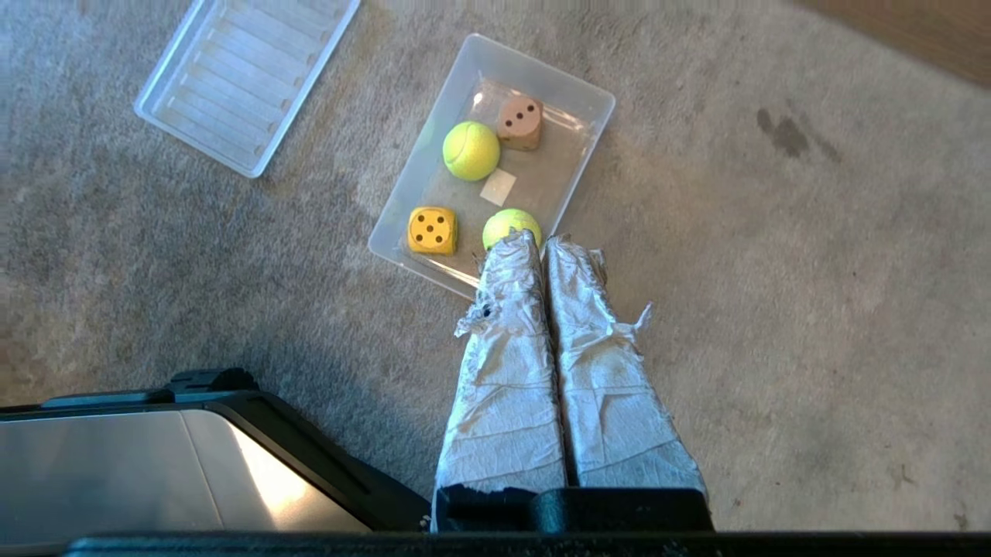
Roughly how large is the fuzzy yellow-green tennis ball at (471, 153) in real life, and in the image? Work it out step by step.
Real size ≈ 6.5 cm
Edges: (471, 121), (471, 180)
Apparent size = 180 − 121 = 59 px
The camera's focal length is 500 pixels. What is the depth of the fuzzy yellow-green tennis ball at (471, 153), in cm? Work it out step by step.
Distance = focal length × real size ÷ apparent size = 500 × 6.5 ÷ 59 = 55.1 cm
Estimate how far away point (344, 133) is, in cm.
61.2
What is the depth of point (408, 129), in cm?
61.0
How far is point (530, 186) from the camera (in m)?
0.603
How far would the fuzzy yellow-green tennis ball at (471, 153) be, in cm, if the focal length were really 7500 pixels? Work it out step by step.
Distance = focal length × real size ÷ apparent size = 7500 × 6.5 ÷ 59 = 826.3 cm
